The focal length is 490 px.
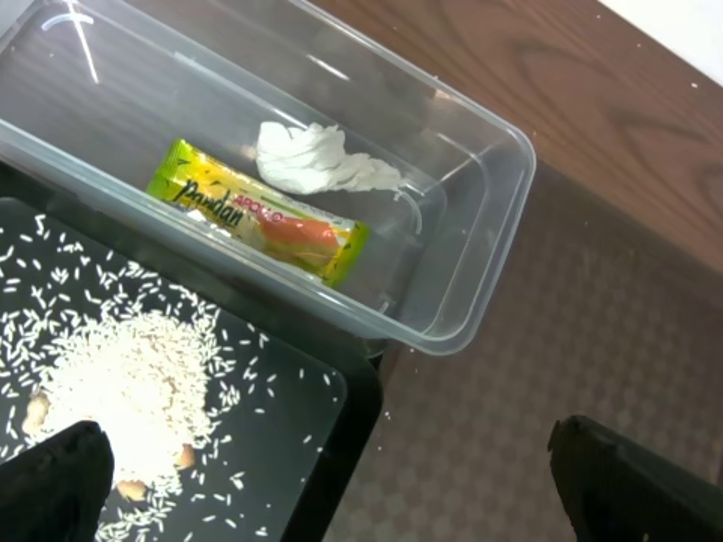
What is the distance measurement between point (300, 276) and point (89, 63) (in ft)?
0.723

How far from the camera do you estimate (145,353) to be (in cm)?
28.2

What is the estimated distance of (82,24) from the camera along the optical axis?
30.8 cm

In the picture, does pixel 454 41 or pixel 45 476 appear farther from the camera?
pixel 454 41

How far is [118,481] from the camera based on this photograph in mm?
265

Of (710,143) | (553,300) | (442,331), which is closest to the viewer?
(442,331)

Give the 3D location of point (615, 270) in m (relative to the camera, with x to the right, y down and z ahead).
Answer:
(0.200, -0.001, 0.399)

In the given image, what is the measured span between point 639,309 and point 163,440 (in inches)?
14.26

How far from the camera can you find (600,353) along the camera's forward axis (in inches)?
14.99

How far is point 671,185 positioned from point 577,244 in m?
0.120

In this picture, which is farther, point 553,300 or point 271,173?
point 553,300

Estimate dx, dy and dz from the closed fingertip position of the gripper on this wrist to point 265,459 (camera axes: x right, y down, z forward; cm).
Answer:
(-5.1, 8.1, 19.7)

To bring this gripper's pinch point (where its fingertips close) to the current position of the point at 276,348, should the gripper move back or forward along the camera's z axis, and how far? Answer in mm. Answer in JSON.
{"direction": "forward", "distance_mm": 212}

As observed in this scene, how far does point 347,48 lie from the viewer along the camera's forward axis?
26.0 cm

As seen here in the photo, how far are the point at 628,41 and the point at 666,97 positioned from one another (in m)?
0.061

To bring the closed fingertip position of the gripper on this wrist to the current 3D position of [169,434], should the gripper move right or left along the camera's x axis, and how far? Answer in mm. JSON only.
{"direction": "left", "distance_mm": 105}

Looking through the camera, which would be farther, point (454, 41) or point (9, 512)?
point (454, 41)

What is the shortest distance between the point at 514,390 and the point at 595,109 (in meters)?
0.253

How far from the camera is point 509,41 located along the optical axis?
16.40 inches

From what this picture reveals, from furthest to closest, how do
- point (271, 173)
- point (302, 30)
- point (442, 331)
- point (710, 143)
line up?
point (710, 143) → point (271, 173) → point (302, 30) → point (442, 331)

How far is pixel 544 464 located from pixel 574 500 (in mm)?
288

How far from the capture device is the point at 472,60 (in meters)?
0.401

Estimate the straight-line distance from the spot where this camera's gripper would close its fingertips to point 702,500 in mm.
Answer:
59

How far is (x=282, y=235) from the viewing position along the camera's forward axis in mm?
307

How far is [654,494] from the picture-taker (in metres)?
0.070

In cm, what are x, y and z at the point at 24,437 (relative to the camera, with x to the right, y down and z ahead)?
(-18.6, 9.2, 25.5)

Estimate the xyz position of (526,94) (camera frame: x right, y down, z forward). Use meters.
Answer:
(0.135, -0.145, 0.410)
